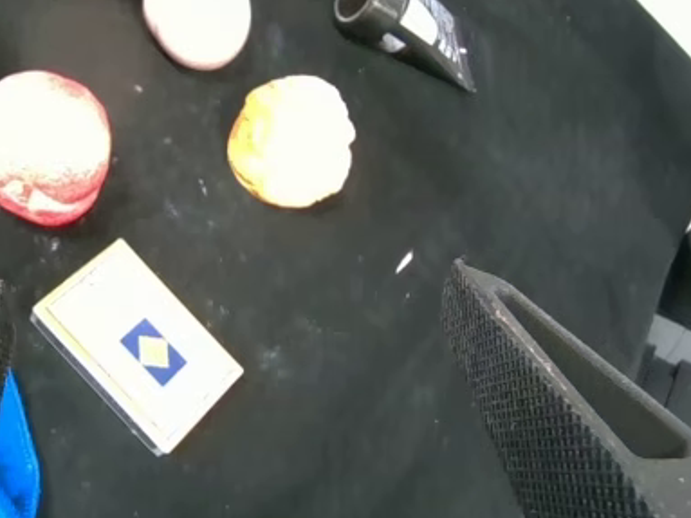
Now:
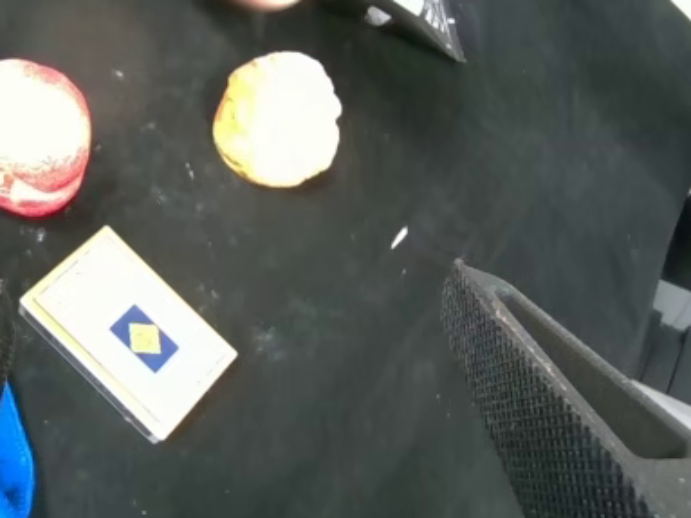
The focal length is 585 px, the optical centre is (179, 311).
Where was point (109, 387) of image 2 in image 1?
[117, 398]
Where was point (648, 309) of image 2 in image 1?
[642, 343]
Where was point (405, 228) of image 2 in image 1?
[410, 253]
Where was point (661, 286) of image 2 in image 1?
[655, 320]
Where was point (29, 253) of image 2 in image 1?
[43, 262]
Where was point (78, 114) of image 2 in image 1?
[100, 129]
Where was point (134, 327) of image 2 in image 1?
[144, 340]
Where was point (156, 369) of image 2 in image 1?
[163, 382]
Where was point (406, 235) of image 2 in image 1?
[411, 260]
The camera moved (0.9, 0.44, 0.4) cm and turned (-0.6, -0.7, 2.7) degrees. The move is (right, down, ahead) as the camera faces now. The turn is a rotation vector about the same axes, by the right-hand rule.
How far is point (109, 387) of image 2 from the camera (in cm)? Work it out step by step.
Match in image 1: (117, 398)
Lens distortion: small
Corrected for the turn = (117, 398) rotated by (0.6, 0.7, -2.7) degrees = (128, 394)
Disparity in x = 128 − 109 = 19 px
Pixels from centre = 128 − 179 = -51 px
Depth = (focal length × move right − pixels from centre × move ahead) / disparity = (585 × 0.9 − (-51) × 0.4) / 19 = (526.5 − (-20.4)) / 19 = 546.9 / 19 = 28.8 cm
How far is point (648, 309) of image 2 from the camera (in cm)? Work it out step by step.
Match in image 1: (642, 343)
Lens distortion: small
Corrected for the turn = (642, 343) rotated by (0.6, 0.7, -2.7) degrees = (654, 315)
Disparity in x = 654 − 648 = 6 px, too small to triangulate
Depth ≈ 44.1 cm
